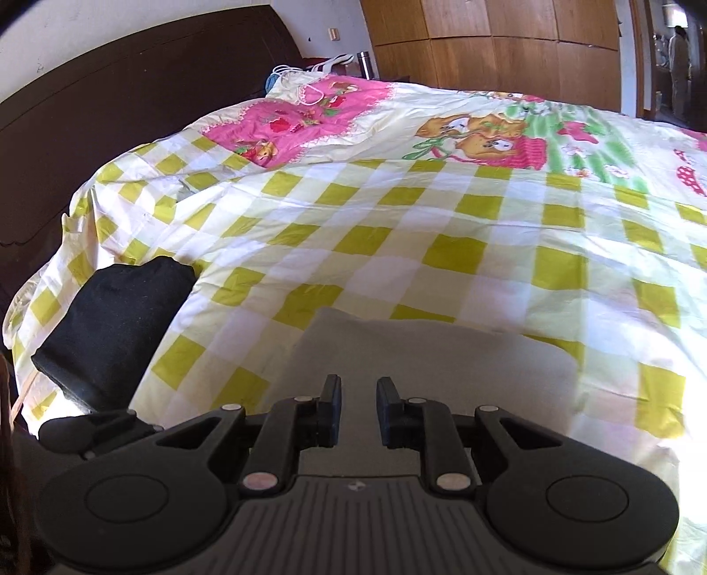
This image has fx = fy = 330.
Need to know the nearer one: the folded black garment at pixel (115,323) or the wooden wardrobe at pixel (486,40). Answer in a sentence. Of the folded black garment at pixel (115,323) and the wooden wardrobe at pixel (486,40), the shallower in depth is the folded black garment.
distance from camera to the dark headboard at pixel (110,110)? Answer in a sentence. The z-distance from the camera to the dark headboard at pixel (110,110) is 61.7 cm.
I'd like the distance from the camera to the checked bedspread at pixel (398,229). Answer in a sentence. The distance from the camera to the checked bedspread at pixel (398,229) is 37.9 cm.
